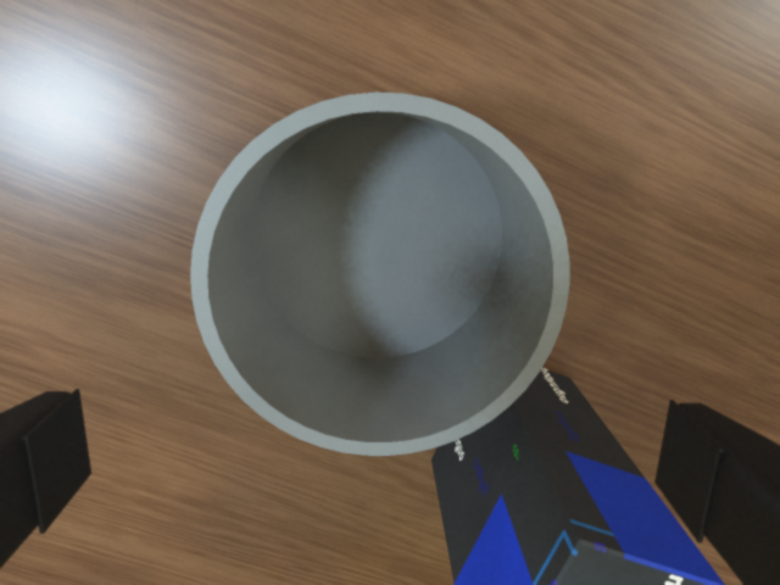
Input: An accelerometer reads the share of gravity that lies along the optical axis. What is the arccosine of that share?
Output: approximately 18 degrees
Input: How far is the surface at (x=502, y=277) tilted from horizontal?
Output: approximately 88 degrees
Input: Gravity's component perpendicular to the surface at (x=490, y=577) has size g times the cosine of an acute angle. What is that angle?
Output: approximately 90 degrees
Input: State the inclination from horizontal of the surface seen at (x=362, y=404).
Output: approximately 89 degrees
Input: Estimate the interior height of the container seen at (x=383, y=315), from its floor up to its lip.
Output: approximately 6.1 cm
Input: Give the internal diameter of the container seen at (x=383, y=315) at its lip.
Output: approximately 9.7 cm
